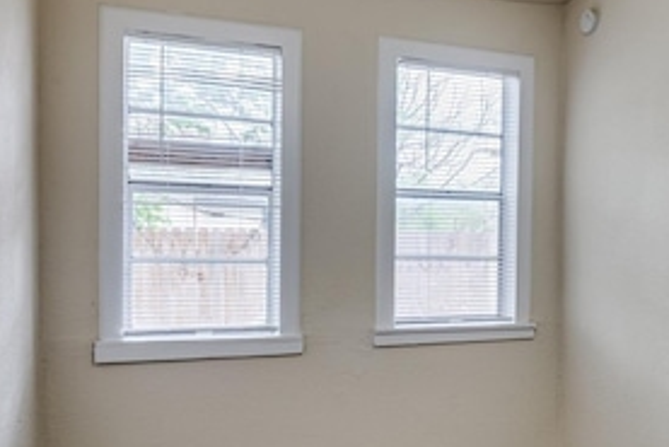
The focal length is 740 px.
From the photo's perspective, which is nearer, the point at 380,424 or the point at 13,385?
the point at 13,385

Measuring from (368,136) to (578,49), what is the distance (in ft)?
3.65

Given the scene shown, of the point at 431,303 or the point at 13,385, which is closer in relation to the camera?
the point at 13,385

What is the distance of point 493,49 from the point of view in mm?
3510

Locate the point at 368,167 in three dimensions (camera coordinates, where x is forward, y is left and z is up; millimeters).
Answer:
(3360, -170, 248)

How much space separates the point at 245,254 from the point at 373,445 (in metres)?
1.02

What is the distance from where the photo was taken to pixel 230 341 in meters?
3.20

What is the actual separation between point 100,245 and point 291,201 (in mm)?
746

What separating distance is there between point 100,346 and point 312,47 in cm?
149

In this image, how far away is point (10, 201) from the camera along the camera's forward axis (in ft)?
8.33

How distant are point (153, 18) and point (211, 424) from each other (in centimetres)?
166

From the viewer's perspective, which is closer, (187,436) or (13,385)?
(13,385)

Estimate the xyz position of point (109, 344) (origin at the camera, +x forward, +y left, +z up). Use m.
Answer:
(3.13, 0.84, -0.47)

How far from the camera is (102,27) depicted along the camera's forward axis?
3144 millimetres

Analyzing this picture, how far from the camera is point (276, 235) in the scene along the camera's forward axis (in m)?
3.30

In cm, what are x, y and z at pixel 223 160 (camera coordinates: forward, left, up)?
(328, 43, 26)

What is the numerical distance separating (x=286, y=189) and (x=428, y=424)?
1.25m

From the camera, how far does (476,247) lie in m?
3.55

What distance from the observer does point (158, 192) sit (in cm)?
323

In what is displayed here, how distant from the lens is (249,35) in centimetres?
327

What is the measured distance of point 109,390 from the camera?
3145 mm
